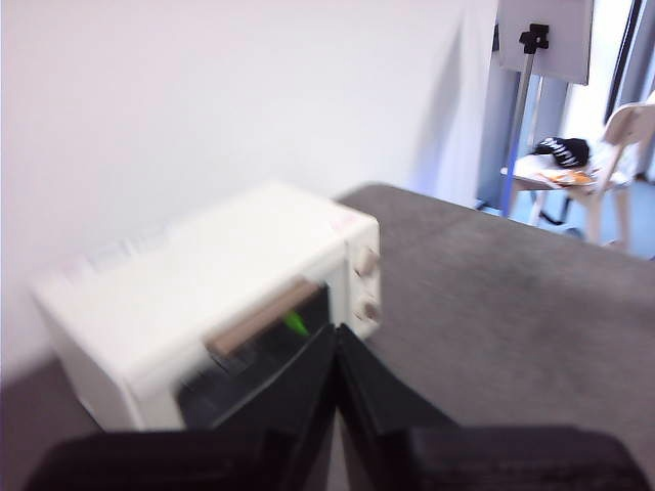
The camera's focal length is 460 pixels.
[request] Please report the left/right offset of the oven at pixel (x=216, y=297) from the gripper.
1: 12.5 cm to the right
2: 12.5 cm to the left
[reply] 2
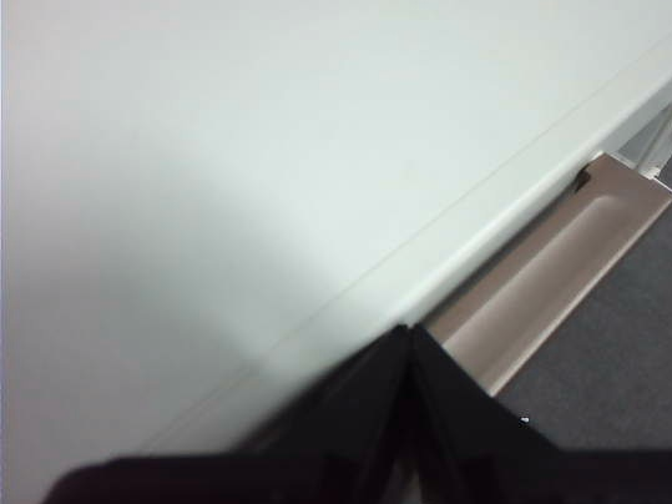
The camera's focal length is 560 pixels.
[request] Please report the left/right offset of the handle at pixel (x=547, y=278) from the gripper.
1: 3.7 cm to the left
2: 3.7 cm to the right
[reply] 2
